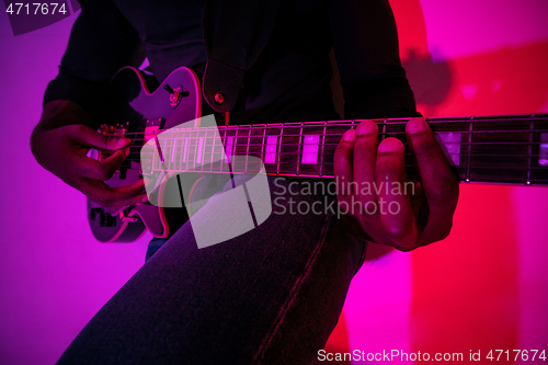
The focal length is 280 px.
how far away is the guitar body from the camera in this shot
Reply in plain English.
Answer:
The depth is 0.413 metres.
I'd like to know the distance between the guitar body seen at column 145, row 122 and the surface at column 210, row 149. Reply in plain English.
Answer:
0.154 metres
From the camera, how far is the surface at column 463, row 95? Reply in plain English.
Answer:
0.347 metres.
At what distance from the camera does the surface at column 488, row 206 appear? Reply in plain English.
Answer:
Around 0.340 metres.
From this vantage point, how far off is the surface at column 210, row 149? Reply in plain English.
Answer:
Looks like 0.328 metres.
